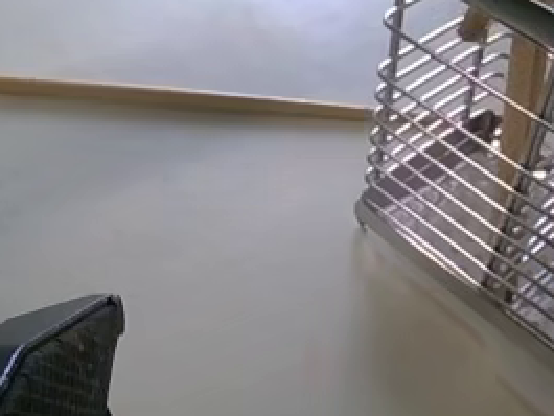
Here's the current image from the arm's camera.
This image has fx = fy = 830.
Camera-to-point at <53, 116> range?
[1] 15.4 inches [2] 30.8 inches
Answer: [1]
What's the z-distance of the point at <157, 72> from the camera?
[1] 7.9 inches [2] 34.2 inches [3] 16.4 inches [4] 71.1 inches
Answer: [3]
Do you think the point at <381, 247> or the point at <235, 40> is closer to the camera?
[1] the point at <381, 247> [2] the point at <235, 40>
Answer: [1]
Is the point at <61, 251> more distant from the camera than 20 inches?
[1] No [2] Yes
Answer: [1]
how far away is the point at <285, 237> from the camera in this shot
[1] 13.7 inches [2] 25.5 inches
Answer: [1]
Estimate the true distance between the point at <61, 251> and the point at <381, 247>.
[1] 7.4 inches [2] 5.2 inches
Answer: [2]
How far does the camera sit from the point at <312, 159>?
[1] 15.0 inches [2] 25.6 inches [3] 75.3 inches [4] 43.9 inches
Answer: [1]
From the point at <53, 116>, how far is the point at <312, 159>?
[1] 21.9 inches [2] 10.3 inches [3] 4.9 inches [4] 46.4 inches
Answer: [3]
